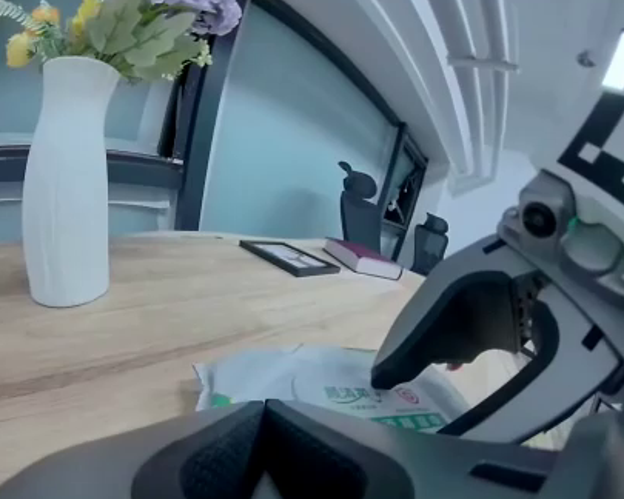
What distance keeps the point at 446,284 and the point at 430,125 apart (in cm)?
225.9

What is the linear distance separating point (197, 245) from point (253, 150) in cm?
73.5

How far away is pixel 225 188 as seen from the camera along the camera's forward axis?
38.95 inches

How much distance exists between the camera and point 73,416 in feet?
0.22

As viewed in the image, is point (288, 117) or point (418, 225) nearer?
point (288, 117)

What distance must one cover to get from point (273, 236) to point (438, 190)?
230.6 centimetres

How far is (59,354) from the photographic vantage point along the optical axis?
0.10 m

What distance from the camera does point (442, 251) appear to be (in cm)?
256.3

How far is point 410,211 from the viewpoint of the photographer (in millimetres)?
2831

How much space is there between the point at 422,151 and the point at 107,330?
305.1cm

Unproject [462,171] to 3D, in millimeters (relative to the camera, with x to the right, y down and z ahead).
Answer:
(2251, -1200, 3290)

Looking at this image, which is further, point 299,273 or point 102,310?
point 299,273

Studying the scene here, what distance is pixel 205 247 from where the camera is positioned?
0.47m

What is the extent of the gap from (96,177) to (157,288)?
0.480ft

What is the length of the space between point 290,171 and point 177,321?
117.8 cm

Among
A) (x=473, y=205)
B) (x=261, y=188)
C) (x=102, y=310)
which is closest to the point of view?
(x=102, y=310)

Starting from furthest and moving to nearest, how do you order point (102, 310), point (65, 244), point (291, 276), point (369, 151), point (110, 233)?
point (369, 151) → point (110, 233) → point (291, 276) → point (102, 310) → point (65, 244)

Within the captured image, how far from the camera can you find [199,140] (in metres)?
0.73

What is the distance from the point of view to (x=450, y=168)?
2704 mm

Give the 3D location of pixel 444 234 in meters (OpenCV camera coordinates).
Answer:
(1.480, -0.197, 2.545)

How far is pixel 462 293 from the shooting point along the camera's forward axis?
0.13 meters

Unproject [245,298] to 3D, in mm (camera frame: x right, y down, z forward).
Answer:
(-87, 63, 293)

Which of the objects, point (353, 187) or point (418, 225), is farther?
point (418, 225)
